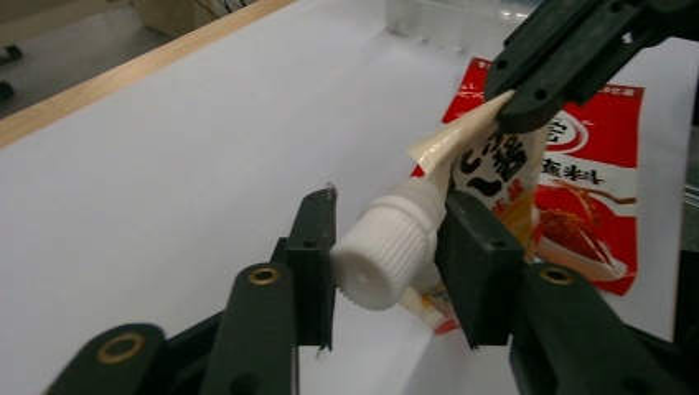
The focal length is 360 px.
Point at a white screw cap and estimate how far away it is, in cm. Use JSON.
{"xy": [381, 252], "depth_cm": 7.7}
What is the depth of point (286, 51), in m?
0.42
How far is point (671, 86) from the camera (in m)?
0.37
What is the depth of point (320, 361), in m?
0.20
